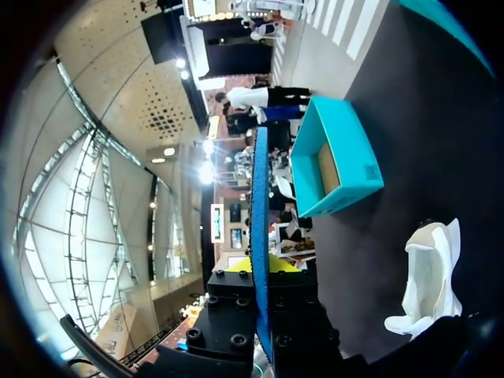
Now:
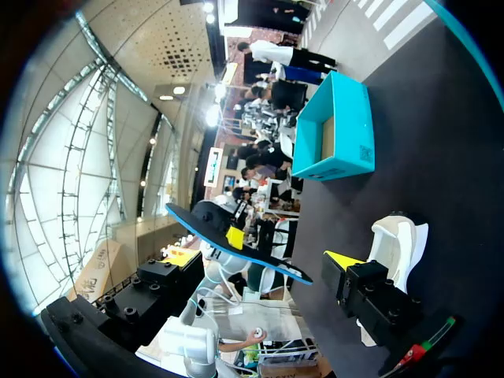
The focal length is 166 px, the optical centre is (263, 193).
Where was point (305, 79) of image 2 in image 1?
[286, 115]
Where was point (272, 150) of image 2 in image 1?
[271, 194]
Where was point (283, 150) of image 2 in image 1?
[282, 193]
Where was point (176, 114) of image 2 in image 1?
[171, 176]
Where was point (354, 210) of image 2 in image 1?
[374, 234]
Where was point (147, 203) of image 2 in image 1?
[158, 266]
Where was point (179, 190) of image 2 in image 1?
[187, 250]
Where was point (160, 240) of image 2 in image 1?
[177, 301]
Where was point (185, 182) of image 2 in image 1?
[192, 242]
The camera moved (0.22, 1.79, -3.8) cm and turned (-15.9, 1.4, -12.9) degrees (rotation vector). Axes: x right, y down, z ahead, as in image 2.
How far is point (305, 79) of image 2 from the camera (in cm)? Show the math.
Same point in image 1: (286, 115)
Lens distortion: too large to triangulate
Estimated depth ≈ 248.9 cm
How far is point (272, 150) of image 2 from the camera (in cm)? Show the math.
Same point in image 1: (271, 194)
Lens distortion: small
Without the rotation = (271, 194) rotated by (15.9, -1.4, 12.9) degrees = (272, 149)
Disparity in y = 149 − 150 = -1 px, too small to triangulate
Estimated depth ≈ 189.2 cm
